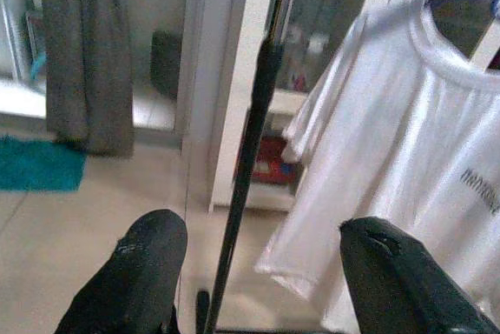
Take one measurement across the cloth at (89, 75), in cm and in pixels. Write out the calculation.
True size: about 24.7 cm
Endpoints: (47, 77), (131, 74)
Size in the image = sqrt((131 - 47)^2 + (77 - 74)^2) = 84 px
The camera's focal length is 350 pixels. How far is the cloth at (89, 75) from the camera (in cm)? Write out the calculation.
Distance = focal length * true size / size in the image = 350 * 24.7 / 84 = 102.9 cm
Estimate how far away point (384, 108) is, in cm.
50.9
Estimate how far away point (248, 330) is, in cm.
89.6
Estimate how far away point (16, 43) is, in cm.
118.6
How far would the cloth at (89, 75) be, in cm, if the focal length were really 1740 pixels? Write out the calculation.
Distance = focal length * true size / size in the image = 1740 * 24.7 / 84 = 511.6 cm
